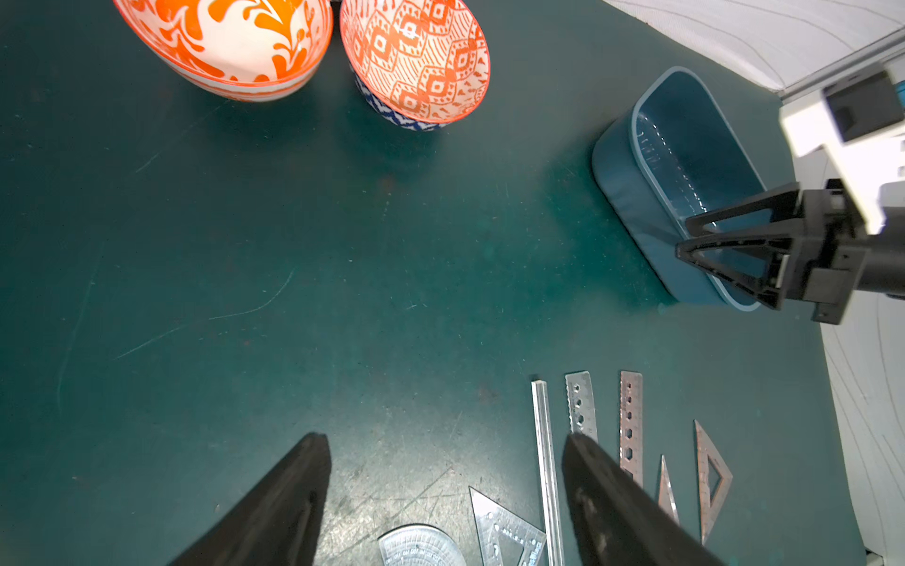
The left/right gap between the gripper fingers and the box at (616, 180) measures 180 millimetres right.
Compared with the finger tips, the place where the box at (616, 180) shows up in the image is higher.
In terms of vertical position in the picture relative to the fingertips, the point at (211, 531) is further down.
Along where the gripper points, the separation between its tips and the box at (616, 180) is 281 millimetres.
